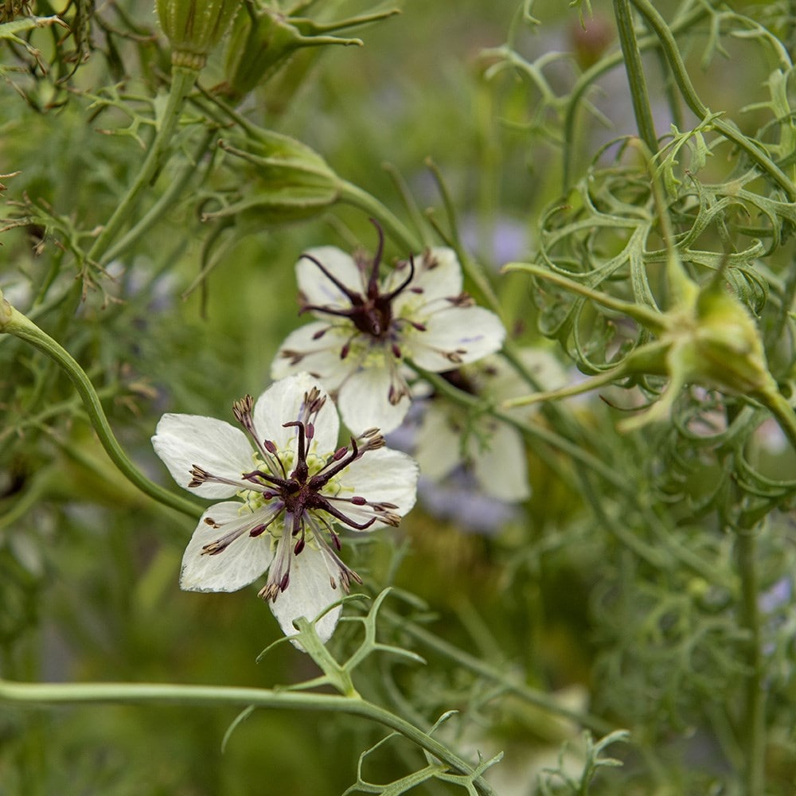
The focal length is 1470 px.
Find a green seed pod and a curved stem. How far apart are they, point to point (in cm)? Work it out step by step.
Green seed pod: at (280, 180), depth ≈ 23.9 cm
Curved stem: at (150, 160), depth ≈ 22.1 cm
Offset in the image plane ≈ 1.8 cm
Depth offset = 23.9 - 22.1 = 1.8 cm
Distance = √(offset in the image plane² + depth offset²) = √(1.8² + 1.8²) = 2.5 cm
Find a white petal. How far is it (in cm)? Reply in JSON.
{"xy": [202, 450], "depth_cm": 21.8}
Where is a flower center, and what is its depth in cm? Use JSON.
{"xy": [298, 496], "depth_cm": 21.9}
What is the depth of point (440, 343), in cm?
24.8
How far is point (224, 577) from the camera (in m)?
0.215
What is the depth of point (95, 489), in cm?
27.4
